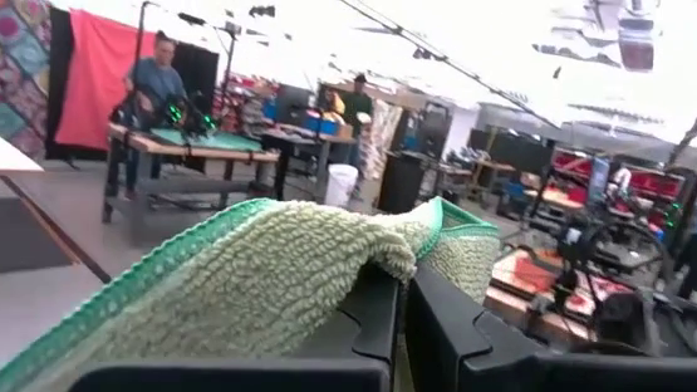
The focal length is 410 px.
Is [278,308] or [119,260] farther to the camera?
[119,260]

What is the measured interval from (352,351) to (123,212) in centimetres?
409.5

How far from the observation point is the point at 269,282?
0.289 ft

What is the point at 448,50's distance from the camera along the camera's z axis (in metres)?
5.43

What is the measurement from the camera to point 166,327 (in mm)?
85

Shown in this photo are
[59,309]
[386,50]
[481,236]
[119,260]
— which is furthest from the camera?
[386,50]

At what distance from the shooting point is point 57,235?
3.12 meters

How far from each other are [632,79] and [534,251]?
3656 millimetres

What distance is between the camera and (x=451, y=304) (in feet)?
0.25

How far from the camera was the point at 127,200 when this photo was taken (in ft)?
11.95

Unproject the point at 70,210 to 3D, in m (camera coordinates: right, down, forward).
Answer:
(-2.442, 0.129, 3.645)

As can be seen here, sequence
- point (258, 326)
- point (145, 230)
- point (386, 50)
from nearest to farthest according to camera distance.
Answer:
point (258, 326) → point (145, 230) → point (386, 50)

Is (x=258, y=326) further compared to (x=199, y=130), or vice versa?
(x=199, y=130)

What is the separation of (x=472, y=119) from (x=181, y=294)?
5.82 metres

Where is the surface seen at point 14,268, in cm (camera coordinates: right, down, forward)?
(-207.7, 45.1, 257.4)

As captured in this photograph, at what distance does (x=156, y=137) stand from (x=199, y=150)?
0.34 metres

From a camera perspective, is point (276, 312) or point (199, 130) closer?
point (276, 312)

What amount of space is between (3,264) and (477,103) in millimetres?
5163

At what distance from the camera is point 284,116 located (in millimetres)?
4479

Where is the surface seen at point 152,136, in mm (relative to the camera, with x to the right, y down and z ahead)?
(-1548, -470, 3283)

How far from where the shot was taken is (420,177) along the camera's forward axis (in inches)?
229.99

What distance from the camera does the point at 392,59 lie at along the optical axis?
18.351ft
